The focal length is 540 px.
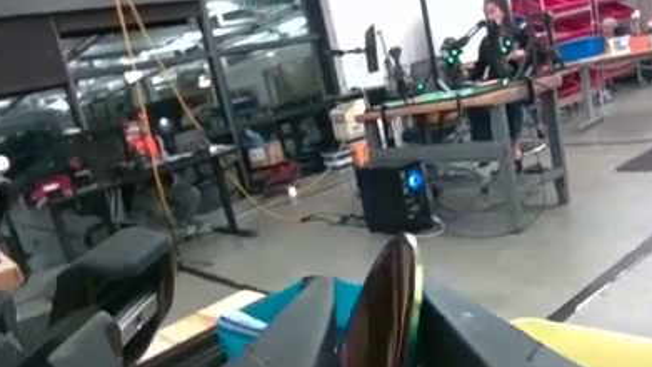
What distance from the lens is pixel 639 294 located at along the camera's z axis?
2159mm

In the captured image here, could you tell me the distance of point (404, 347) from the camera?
0.298 ft

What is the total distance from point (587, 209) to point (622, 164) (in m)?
0.994

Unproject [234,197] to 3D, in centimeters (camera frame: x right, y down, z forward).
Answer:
(-90.9, 14.7, 542.2)

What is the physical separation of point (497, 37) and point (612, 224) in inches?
54.12

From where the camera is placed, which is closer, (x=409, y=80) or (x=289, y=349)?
(x=289, y=349)

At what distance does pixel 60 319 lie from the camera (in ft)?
0.628

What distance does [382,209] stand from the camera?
3.726 metres

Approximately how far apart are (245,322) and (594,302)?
209.7 centimetres

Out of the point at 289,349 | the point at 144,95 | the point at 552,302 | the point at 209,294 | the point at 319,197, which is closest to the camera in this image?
the point at 289,349

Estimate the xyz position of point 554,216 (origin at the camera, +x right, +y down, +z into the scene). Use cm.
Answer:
(140.1, 20.1, 328.6)

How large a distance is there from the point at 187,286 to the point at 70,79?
199.4cm

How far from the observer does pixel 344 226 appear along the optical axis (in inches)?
163.17

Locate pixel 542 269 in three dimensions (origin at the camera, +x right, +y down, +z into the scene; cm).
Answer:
(106.4, 42.2, 261.7)

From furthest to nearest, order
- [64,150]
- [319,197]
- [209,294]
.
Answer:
[319,197], [64,150], [209,294]

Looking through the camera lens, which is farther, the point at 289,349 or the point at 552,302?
the point at 552,302

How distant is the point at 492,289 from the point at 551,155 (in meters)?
1.395

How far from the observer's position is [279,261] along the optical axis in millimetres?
3699

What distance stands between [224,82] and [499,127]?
278.7 centimetres

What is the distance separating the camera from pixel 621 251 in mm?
2588

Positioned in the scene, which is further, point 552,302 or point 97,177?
point 97,177

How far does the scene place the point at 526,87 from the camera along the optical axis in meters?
3.243

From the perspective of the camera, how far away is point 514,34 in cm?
359.8
